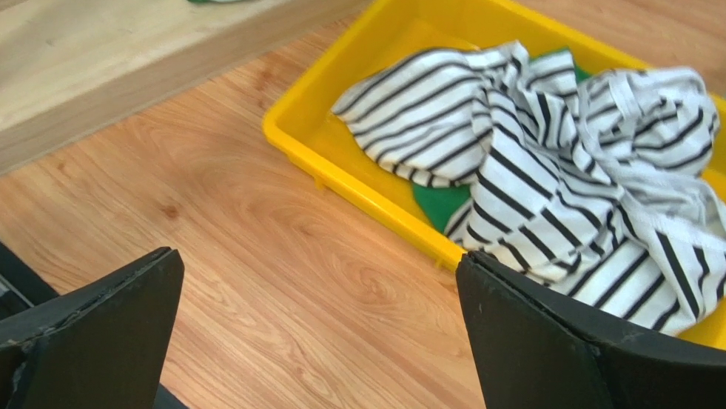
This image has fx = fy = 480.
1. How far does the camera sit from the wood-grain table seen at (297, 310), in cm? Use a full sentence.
Relative to the camera, the wood-grain table seen at (297, 310) sits at a depth of 39.6cm.
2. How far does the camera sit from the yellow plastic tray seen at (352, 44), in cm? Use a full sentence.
Relative to the camera, the yellow plastic tray seen at (352, 44) sits at a depth of 44.2cm.
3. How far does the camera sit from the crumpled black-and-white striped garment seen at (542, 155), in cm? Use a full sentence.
Relative to the camera, the crumpled black-and-white striped garment seen at (542, 155) sits at a depth of 34.8cm.
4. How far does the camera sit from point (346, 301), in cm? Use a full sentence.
Relative to the camera, point (346, 301) sits at a depth of 40.0cm.
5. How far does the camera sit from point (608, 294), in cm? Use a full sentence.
Relative to the camera, point (608, 294) sits at a depth of 35.5cm.
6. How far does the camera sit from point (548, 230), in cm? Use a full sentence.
Relative to the camera, point (548, 230) sits at a depth of 33.6cm.
